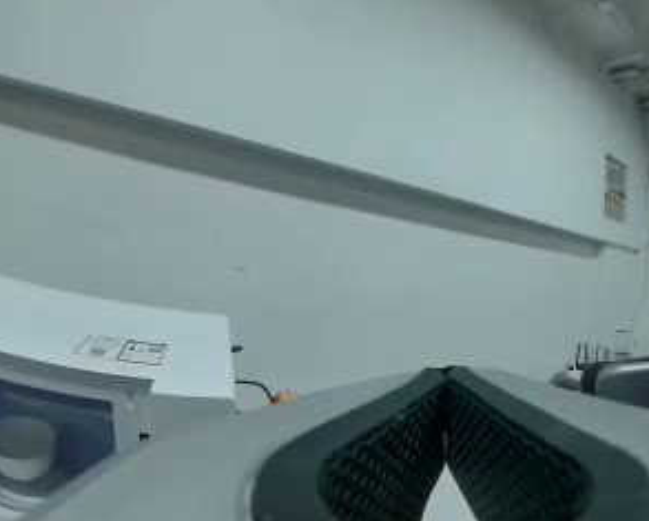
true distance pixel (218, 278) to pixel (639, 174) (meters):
3.4
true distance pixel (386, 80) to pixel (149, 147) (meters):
1.1
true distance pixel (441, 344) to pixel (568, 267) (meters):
1.2
